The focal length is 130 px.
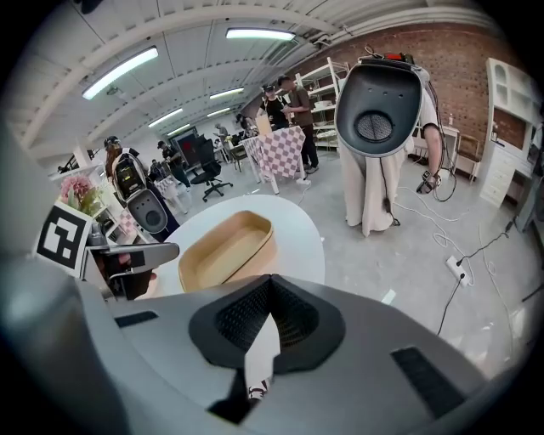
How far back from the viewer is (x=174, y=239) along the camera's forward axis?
370 mm

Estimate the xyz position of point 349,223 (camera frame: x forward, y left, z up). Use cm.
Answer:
(94.9, -64.8, -8.4)

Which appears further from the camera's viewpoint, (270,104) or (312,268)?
(270,104)

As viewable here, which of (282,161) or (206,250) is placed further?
(282,161)

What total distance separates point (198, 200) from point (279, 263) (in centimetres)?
274.9

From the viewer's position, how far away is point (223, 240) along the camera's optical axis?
0.827 feet

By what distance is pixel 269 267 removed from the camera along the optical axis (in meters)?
0.21

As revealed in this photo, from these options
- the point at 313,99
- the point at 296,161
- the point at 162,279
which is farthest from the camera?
the point at 313,99

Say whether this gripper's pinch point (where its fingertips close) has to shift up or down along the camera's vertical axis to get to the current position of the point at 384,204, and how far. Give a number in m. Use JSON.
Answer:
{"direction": "up", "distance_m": 0.112}

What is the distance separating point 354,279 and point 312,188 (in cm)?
119.6

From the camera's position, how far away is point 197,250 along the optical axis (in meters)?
0.22

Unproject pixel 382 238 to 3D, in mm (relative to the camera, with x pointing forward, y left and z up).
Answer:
(795, -868, -198)

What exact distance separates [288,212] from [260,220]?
9.7 cm

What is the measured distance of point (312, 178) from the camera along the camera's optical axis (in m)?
1.81

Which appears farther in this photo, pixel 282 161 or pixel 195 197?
pixel 195 197

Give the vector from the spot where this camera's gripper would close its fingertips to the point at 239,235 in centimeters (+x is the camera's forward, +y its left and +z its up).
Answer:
(15.4, 5.7, 0.5)

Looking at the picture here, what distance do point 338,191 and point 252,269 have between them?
1.52 meters

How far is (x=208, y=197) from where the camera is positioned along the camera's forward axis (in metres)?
2.44

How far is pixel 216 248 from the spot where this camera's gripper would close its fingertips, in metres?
0.17

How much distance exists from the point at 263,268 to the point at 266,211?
166 millimetres

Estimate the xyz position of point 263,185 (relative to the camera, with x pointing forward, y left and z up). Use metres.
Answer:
(2.099, 0.119, 0.450)

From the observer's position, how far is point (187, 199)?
9.335ft

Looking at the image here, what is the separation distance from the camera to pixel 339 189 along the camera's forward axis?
1.44 metres

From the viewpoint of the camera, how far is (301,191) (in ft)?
5.30

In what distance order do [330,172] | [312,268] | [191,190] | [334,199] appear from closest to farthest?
[312,268] < [334,199] < [330,172] < [191,190]

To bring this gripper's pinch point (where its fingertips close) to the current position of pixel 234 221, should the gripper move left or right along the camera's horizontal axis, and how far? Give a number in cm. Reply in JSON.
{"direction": "left", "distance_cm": 6.7}

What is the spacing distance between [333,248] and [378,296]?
44.5 cm
